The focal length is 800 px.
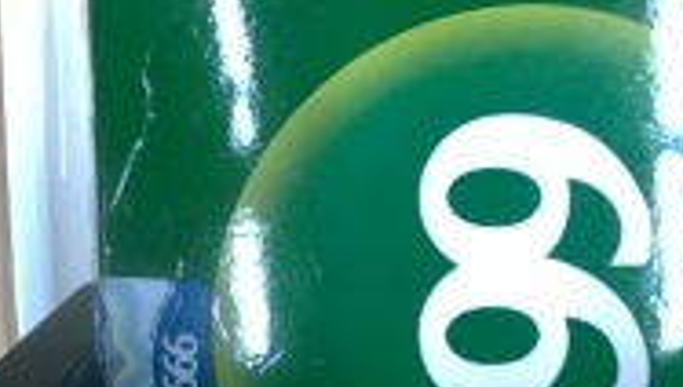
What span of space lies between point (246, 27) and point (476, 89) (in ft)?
0.061

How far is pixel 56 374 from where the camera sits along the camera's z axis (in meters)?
0.069

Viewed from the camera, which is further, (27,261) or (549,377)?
(27,261)

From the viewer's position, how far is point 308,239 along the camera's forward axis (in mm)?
64

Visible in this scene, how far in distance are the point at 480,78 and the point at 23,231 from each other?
0.246 m

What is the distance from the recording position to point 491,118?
62mm

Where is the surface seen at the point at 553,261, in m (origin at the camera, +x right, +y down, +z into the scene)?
(0.017, 0.005, 0.062)

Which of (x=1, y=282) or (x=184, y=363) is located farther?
(x=1, y=282)

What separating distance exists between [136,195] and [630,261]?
4.0 centimetres

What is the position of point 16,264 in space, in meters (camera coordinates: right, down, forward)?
(-0.107, 0.024, 0.277)

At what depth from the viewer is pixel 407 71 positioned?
63 millimetres

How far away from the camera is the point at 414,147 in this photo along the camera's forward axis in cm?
6.3

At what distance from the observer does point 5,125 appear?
0.279 metres

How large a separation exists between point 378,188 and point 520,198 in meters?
0.011

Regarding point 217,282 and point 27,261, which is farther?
point 27,261

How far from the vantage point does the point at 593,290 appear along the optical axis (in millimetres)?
62

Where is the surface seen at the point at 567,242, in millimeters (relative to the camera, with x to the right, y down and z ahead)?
(18, 4, 62)

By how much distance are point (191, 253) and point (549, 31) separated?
3.3 centimetres

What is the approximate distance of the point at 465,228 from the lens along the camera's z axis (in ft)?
0.205

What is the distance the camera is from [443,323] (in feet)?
0.207
